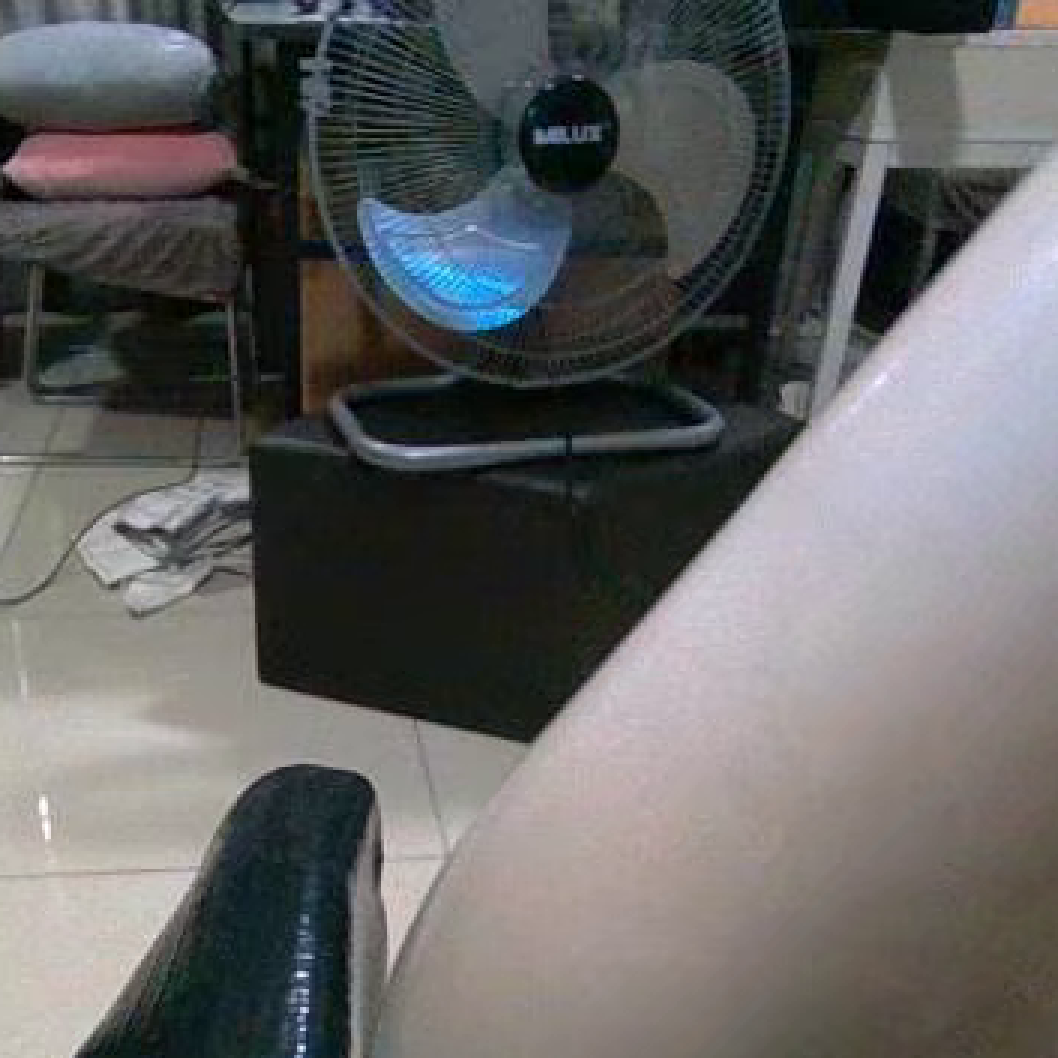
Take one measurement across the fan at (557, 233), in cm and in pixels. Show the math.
Actual span ≈ 38.4 cm
Endpoints: (328, 233), (753, 233)
Apparent span = 753 − 328 = 425 px
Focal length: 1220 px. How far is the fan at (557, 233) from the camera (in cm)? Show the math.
Distance = focal length × actual span / apparent span = 1220 × 38.4 / 425 = 110.2 cm
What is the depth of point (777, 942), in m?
0.063
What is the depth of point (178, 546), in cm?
146.4
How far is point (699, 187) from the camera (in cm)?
105.8
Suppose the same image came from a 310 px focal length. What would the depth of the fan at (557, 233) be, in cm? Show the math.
Distance = focal length × actual span / apparent span = 310 × 38.4 / 425 = 28.0 cm
